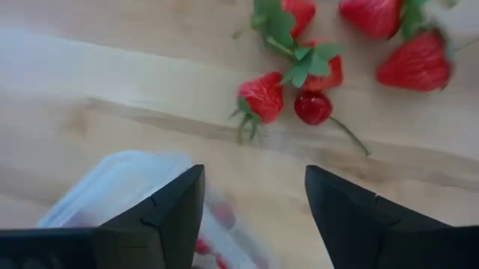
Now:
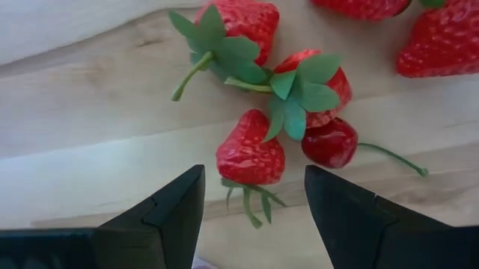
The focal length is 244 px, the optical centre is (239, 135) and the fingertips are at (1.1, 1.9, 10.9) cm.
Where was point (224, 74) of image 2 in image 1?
[268, 36]
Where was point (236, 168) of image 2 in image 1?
[252, 96]
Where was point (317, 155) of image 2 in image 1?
[301, 111]
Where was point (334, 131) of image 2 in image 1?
[318, 98]
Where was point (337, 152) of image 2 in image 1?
[315, 112]
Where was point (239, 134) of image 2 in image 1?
[262, 79]
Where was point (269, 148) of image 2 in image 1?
[275, 97]
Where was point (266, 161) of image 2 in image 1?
[271, 102]
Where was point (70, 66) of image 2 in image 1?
out of view
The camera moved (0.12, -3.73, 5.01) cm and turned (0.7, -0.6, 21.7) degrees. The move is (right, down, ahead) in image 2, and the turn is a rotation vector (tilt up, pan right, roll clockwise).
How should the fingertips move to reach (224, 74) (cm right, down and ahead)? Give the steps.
Match in image 1: (268, 36)
Lens distortion: small
Corrected for the turn = (268, 36) rotated by (-0.7, 0.6, -21.7) degrees = (232, 35)
Disparity in y = 35 - 74 = -39 px
Pixels from centre = 35 - 135 = -100 px
Depth = (focal length * move down - pixels from centre * move ahead) / disparity = (244 * (-3.73) - (-100) * 5.01) / (-39) = (-910.12 - (-501)) / (-39) = -409.12 / (-39) = 10.5 cm
Right of the camera = (x - centre x) * depth / focal length = (224 - 239) * 10.5 / 244 = -0.6 cm
Down from the camera = (y - centre y) * depth / focal length = (74 - 135) * 10.5 / 244 = -2.6 cm
From the fingertips = (right, down, depth) - fingertips = (-0.6, -2.6, 10.5) - (1.1, 1.9, 10.9) = (-1.7, -4.5, -0.4) cm
Would the fingertips close on that exact spot? no
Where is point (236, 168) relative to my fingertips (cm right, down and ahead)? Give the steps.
Match in image 1: (252, 96)
Lens distortion: small
Corrected for the turn = (252, 96) rotated by (-0.7, 0.6, -21.7) degrees = (240, 96)
Disparity in y = 96 - 168 = -72 px
Pixels from centre = 96 - 135 = -39 px
Depth = (focal length * move down - pixels from centre * move ahead) / disparity = (244 * (-3.73) - (-39) * 5.01) / (-72) = (-910.12 - (-195.39)) / (-72) = -714.73 / (-72) = 9.9 cm
Right of the camera = (x - centre x) * depth / focal length = (236 - 239) * 9.9 / 244 = -0.1 cm
Down from the camera = (y - centre y) * depth / focal length = (168 - 135) * 9.9 / 244 = 1.3 cm
From the fingertips = (right, down, depth) - fingertips = (-0.1, 1.3, 9.9) - (1.1, 1.9, 10.9) = (-1.2, -0.6, -1.0) cm
Would the fingertips close on that exact spot? yes
